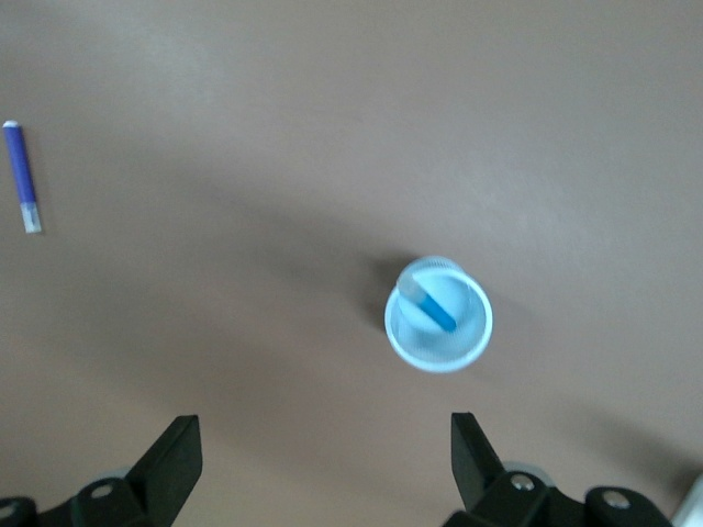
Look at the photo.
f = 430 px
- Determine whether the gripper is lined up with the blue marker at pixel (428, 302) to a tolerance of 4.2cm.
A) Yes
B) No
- B
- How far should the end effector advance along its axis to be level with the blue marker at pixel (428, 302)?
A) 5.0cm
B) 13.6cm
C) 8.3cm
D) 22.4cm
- D
